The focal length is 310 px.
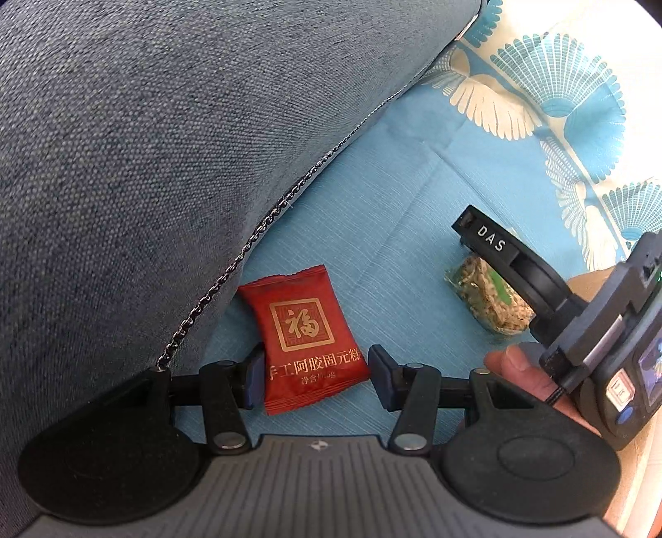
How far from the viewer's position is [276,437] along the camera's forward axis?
6.2 cm

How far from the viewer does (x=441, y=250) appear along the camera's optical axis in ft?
0.748

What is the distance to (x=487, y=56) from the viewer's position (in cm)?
30.7

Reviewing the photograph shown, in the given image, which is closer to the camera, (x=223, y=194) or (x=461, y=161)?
(x=223, y=194)

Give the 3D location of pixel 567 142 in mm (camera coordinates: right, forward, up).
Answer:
(378, 325, 206)

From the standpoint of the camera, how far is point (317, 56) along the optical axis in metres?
0.075

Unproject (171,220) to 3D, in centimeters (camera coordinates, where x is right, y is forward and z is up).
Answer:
(-3.5, 6.5, 1.3)

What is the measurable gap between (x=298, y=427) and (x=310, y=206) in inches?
5.63

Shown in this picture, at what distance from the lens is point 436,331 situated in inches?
8.12

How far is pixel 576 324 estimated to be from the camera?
105mm

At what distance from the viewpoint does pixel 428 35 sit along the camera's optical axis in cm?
15.1

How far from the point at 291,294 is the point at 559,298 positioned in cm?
14.0

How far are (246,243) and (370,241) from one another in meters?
0.099

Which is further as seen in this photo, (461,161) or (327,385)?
(461,161)

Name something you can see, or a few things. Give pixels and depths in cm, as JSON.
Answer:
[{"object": "red snack packet", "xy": [306, 335], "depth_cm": 14.3}, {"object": "blue cloth", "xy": [393, 207], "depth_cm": 22.7}, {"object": "dark blue sofa cushion", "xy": [166, 165], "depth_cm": 5.3}, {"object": "nut packet", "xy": [476, 289], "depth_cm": 20.2}]

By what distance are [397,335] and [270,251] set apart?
98 mm

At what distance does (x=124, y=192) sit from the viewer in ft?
0.155

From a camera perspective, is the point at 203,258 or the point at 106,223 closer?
the point at 106,223
